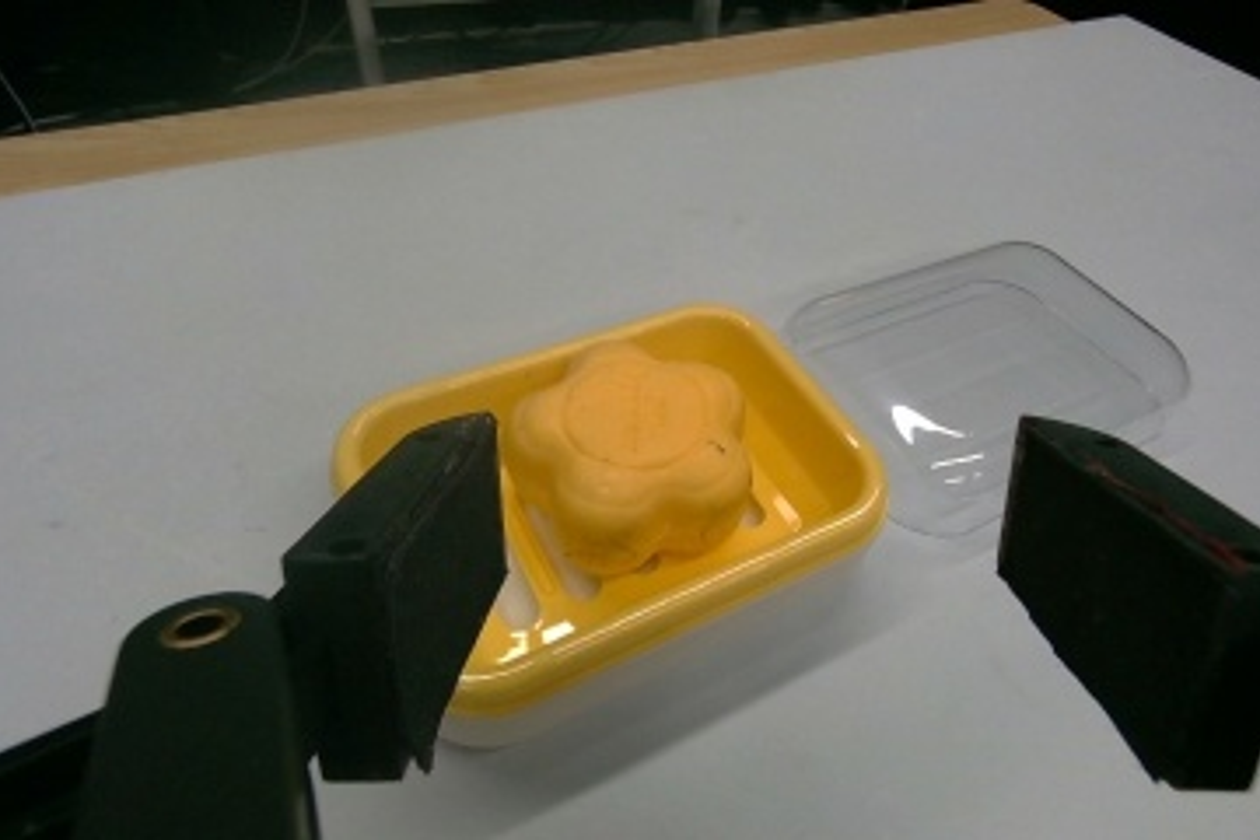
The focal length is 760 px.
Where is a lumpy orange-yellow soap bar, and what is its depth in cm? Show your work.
Location: (624, 449)
Opposite edges: (570, 367), (709, 543)
Span in pixels = √((709 − 570)² + (543 − 367)²) = 224 px
Physical span ≈ 5.9 cm
Depth = focal length × physical span / span in pixels = 760 × 5.9 / 224 = 20.0 cm
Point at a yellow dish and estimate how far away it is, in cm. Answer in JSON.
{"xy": [810, 488], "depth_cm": 22.0}
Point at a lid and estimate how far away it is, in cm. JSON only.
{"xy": [981, 341], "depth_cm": 29.5}
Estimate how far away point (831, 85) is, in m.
0.43
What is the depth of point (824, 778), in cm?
18.2
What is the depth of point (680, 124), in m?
0.39
